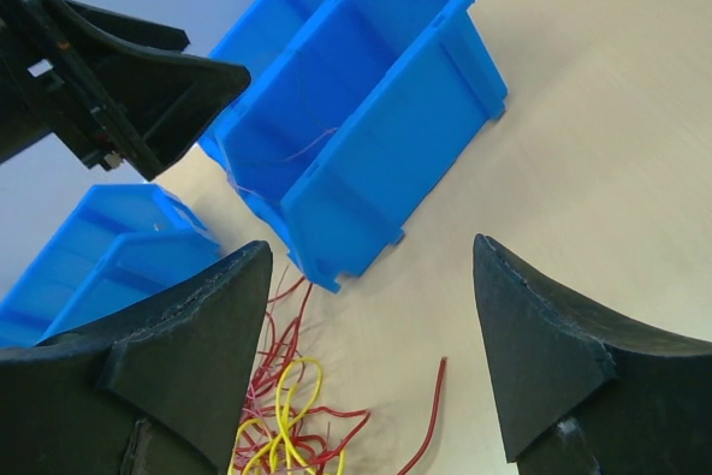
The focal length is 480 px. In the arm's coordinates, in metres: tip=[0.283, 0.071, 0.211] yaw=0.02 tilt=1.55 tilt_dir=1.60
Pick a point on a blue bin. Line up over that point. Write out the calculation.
Blue bin: at (129, 243)
Going straight down, the gripper lands at: (566, 391)
Error right in the picture ~ -0.325 m
Error up in the picture ~ 0.156 m
Picture right, in the arm's axes = (cos(yaw), sin(yaw)) = (cos(0.02), sin(0.02)) = (1.000, 0.020)
Picture up, in the arm's axes = (-sin(yaw), cos(yaw)) = (-0.020, 1.000)
Move = error right * picture right + error up * picture up = -0.325 * (1.000, 0.020) + 0.156 * (-0.020, 1.000) = (-0.328, 0.149) m
Target = tip + move = (0.283, 0.071) + (-0.328, 0.149) = (-0.045, 0.220) m
Distance to move = sqrt((-0.328)**2 + 0.149**2) = 0.360 m
Already lined up (within 0.02 m)? 0.360 >= 0.02, so no
